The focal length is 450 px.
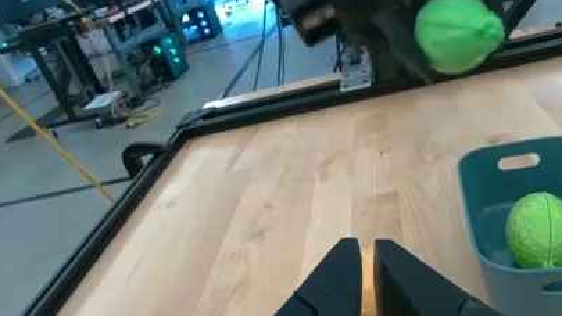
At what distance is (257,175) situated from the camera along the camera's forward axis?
59.8cm

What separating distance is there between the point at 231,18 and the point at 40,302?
507.2cm

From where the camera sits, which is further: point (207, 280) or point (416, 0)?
point (207, 280)

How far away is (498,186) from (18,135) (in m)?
5.42

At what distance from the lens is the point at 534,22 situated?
30.59 inches

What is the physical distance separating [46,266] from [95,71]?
98.75 inches

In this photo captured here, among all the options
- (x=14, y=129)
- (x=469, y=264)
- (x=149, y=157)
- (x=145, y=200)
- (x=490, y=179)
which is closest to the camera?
(x=469, y=264)

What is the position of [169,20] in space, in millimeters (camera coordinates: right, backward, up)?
(-1131, -4882, 1423)

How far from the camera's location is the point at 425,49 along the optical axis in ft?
0.93

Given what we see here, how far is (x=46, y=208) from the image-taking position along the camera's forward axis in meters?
3.00

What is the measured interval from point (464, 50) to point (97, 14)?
13.952ft

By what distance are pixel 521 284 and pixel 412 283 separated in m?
0.22

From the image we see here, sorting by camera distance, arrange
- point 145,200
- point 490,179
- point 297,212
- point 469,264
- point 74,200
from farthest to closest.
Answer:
point 74,200 → point 145,200 → point 297,212 → point 490,179 → point 469,264

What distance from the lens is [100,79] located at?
173.84 inches

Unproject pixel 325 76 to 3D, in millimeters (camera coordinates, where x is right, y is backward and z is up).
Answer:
(83, -823, 146)

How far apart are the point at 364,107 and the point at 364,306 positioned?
423mm

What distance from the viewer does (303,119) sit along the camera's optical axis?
2.380 feet

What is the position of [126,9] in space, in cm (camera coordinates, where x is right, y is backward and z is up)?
(-136.4, -426.3, 133.0)

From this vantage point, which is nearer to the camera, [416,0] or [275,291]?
[416,0]

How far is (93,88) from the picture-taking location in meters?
4.38

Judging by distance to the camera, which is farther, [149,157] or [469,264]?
[149,157]

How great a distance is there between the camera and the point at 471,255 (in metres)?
0.35

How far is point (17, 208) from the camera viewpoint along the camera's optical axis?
3153 millimetres
